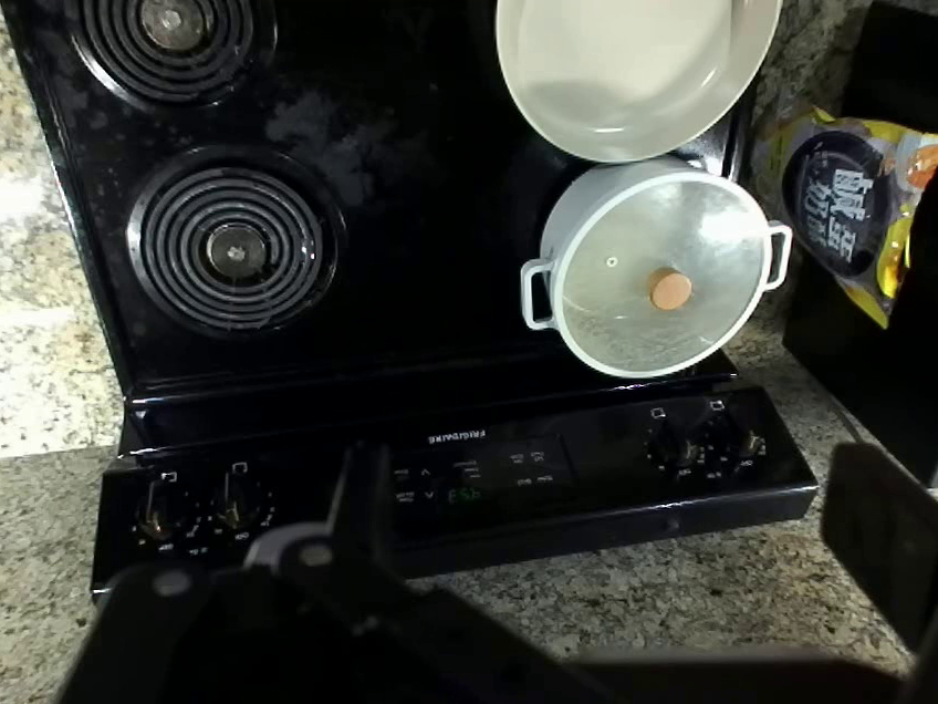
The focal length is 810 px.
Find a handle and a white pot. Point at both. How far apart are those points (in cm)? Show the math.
Handle: at (537, 267), depth ≈ 82.2 cm
White pot: at (649, 217), depth ≈ 84.2 cm
Offset in the image plane ≈ 13.1 cm
Depth offset = 84.2 - 82.2 = 2.0 cm
Distance = √(offset in the image plane² + depth offset²) = √(13.1² + 2.0²) = 13.3 cm
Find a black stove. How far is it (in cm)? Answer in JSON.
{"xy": [310, 175], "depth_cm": 83.0}
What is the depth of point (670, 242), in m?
0.86
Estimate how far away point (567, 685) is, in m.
0.08
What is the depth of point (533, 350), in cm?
99.9
